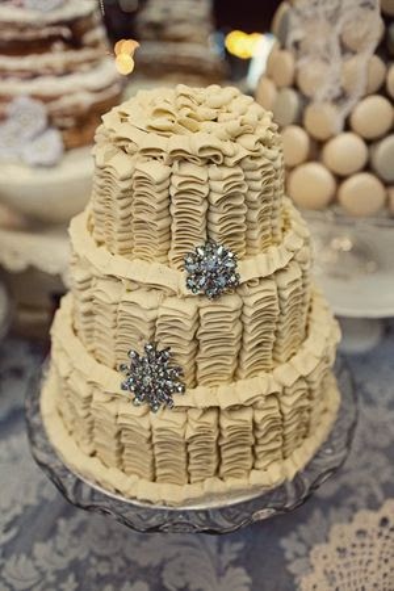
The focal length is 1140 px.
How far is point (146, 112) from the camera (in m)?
0.938
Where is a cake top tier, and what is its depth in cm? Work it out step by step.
Location: (187, 175)
Opposite edges: (93, 188), (283, 162)
Apparent span = sqrt((283 - 93)**2 + (188 - 162)**2) = 192 px
Physical span ~ 15.3 cm
Depth = focal length * physical span / apparent span = 1140 * 15.3 / 192 = 90.8 cm
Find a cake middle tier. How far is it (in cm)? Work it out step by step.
Location: (187, 315)
Opposite edges: (74, 305), (307, 313)
Apparent span = sqrt((307 - 74)**2 + (313 - 305)**2) = 233 px
Physical span ~ 19.5 cm
Depth = focal length * physical span / apparent span = 1140 * 19.5 / 233 = 95.4 cm
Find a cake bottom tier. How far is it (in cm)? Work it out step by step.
Location: (196, 424)
Opposite edges: (46, 430), (335, 414)
Apparent span = sqrt((335 - 46)**2 + (430 - 414)**2) = 289 px
Physical span ~ 25.4 cm
Depth = focal length * physical span / apparent span = 1140 * 25.4 / 289 = 100.2 cm
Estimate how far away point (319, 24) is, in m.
1.160
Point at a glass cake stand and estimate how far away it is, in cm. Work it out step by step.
Location: (206, 511)
Opposite edges: (59, 490), (343, 461)
Apparent span = sqrt((343 - 59)**2 + (490 - 461)**2) = 285 px
Physical span ~ 25.5 cm
Depth = focal length * physical span / apparent span = 1140 * 25.5 / 285 = 102.0 cm
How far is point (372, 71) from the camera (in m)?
1.155
